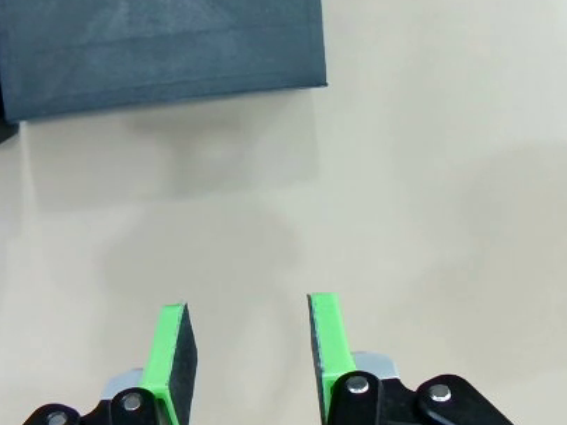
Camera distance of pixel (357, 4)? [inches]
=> 15.4
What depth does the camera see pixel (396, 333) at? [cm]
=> 41.4
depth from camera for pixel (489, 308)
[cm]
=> 43.0
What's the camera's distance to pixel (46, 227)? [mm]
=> 358
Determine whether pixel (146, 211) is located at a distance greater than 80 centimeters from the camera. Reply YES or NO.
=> NO.
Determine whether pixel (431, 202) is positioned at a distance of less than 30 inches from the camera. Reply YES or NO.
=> YES.
